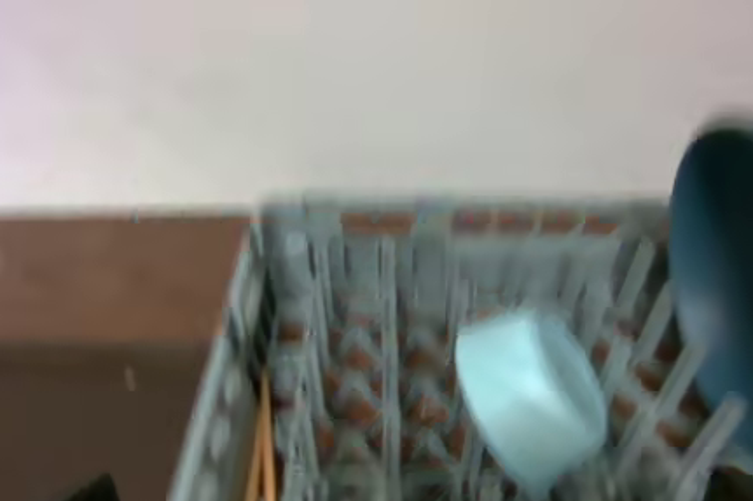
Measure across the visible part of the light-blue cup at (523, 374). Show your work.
True size ~ 10.2 cm
Opposite edges: (495, 318), (570, 469)
Size in pixels = sqrt((570 - 495)**2 + (469 - 318)**2) = 169 px
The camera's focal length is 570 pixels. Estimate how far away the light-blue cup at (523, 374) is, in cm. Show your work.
Depth = focal length * true size / size in pixels = 570 * 10.2 / 169 = 34.4 cm
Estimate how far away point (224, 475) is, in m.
0.338
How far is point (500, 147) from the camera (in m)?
0.600
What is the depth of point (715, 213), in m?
0.381
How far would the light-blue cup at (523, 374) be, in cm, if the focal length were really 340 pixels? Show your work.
Depth = focal length * true size / size in pixels = 340 * 10.2 / 169 = 20.5 cm
